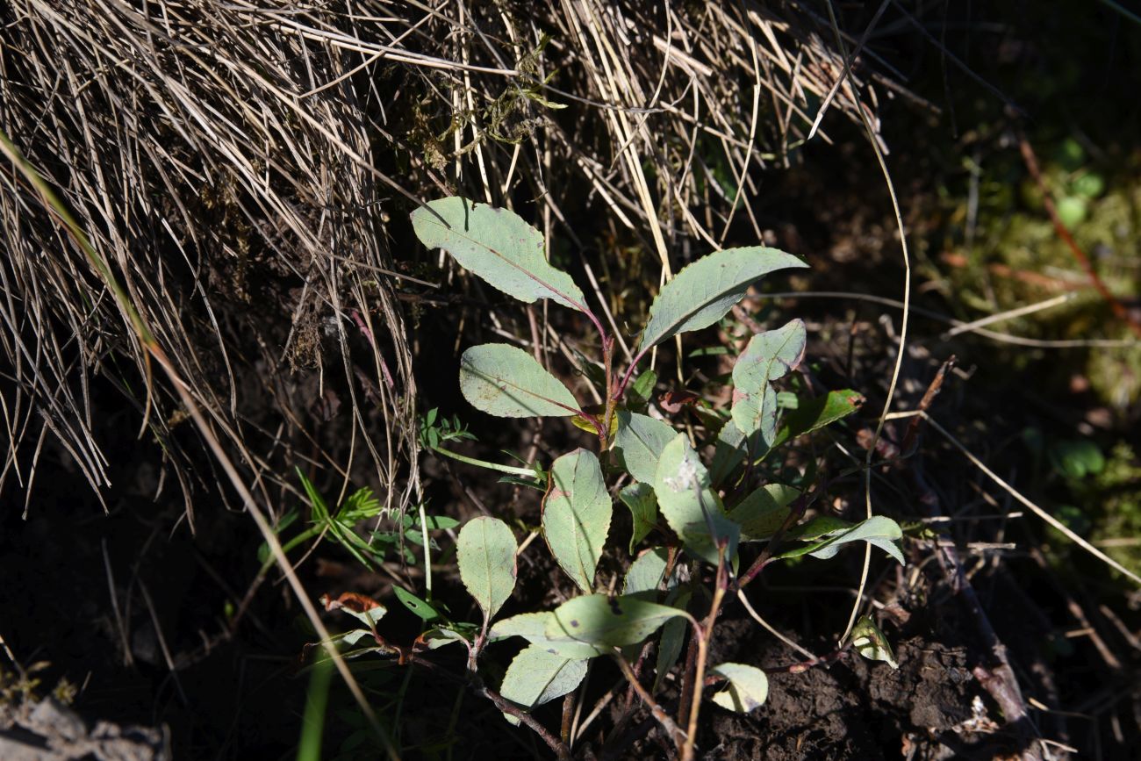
What is the length of the elongated green leaf at [494, 249] at its widest or tallest, whichever is longer? Answer in a sentence.
Measured end to end, the elongated green leaf at [494, 249] is approximately 4.4 centimetres.
Give your best guess for how wide the elongated green leaf at [494, 249] is. Answer in a sentence.
From the image, the width of the elongated green leaf at [494, 249] is estimated at 1.6 centimetres.
